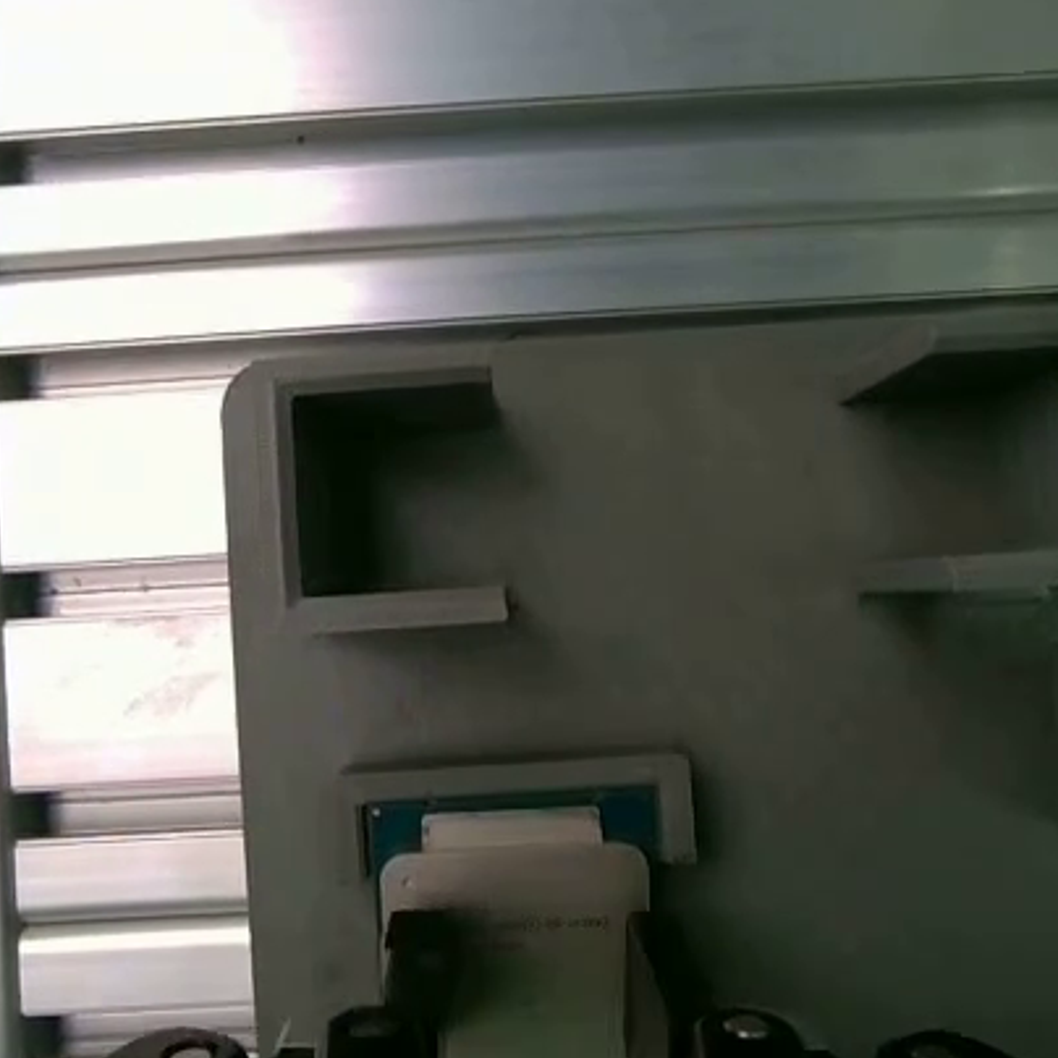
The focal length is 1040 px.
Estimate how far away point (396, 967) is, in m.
0.136
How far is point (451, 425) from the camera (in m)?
0.176
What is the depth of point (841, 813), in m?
0.179
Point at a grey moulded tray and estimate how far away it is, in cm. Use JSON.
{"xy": [1022, 443], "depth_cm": 17.0}
